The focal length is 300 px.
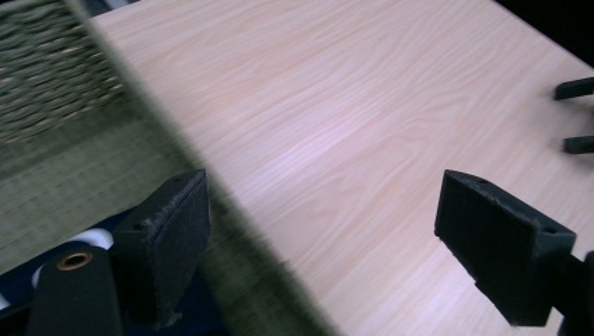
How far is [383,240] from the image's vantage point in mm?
285

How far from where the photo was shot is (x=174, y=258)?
72mm

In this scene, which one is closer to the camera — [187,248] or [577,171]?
[187,248]

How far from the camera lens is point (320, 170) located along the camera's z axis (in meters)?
0.309

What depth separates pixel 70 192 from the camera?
10.40 inches

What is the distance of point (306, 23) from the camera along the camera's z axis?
40.6cm

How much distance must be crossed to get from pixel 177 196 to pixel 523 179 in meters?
0.388

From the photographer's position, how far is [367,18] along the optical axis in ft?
1.400

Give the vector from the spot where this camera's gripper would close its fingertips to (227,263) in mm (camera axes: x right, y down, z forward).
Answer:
(-67, 74, 140)

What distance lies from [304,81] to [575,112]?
362 millimetres

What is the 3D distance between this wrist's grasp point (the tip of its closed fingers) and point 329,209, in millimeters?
184

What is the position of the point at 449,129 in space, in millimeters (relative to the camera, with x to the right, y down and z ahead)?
(181, -45, 356)

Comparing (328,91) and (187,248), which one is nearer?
(187,248)

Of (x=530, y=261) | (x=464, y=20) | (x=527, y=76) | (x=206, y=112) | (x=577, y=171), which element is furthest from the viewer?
(x=464, y=20)

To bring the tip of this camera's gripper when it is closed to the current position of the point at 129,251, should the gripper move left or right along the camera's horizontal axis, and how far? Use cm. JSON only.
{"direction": "left", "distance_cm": 4.5}

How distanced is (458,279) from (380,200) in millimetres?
99

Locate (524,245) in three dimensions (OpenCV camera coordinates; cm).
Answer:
(5.0, 1.7, 6.6)

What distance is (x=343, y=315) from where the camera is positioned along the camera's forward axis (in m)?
0.252

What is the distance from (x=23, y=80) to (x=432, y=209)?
14.97 inches

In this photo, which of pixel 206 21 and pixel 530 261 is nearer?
pixel 530 261

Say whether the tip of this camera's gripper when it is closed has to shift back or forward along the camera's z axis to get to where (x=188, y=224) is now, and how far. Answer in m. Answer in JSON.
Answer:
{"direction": "back", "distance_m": 0.033}

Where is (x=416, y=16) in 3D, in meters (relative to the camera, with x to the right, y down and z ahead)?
(0.179, -0.224, 0.445)

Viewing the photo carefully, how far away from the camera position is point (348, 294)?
26.0 centimetres

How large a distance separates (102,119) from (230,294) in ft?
0.695

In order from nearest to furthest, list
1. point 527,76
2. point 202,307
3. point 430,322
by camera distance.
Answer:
point 202,307
point 430,322
point 527,76

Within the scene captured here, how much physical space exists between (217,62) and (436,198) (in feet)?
0.942

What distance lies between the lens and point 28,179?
26.4cm
